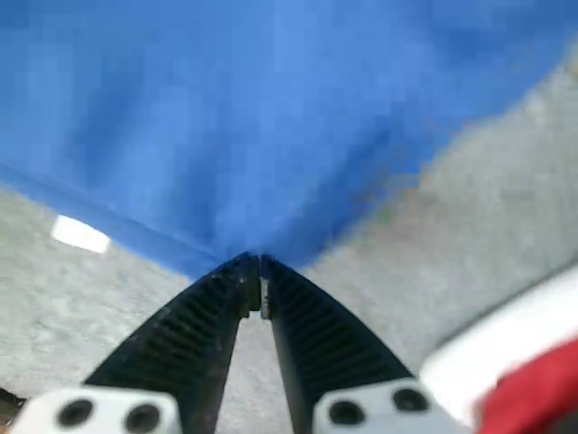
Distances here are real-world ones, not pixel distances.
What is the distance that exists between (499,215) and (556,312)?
0.127ft

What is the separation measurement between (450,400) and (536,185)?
87 millimetres

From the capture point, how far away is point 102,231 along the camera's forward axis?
162mm

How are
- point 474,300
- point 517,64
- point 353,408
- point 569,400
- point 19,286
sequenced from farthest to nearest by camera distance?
point 19,286 → point 474,300 → point 569,400 → point 517,64 → point 353,408

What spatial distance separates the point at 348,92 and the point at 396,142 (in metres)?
0.02

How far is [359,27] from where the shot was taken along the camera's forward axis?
4.27 inches

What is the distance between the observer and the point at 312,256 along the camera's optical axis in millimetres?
157

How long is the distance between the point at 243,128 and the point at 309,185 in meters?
0.03

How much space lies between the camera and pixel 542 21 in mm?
102

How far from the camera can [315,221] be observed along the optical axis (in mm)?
147

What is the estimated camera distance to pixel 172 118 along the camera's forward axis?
0.13m

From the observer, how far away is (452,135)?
0.12 metres

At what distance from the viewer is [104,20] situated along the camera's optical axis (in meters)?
0.12

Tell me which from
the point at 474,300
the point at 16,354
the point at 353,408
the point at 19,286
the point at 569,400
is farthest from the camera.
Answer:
the point at 16,354

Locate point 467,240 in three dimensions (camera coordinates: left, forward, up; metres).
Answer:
(-0.064, 0.144, -0.010)

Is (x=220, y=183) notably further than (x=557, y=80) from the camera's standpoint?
Yes

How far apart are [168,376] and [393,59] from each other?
0.10 m

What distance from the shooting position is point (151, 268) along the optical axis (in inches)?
6.73

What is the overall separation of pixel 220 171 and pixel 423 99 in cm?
6.8

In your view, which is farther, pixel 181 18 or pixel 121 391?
pixel 181 18

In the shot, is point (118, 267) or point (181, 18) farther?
point (118, 267)

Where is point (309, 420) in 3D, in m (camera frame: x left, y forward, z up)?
(-0.005, 0.077, -0.039)

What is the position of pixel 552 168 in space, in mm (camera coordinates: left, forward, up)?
(-82, 125, 13)
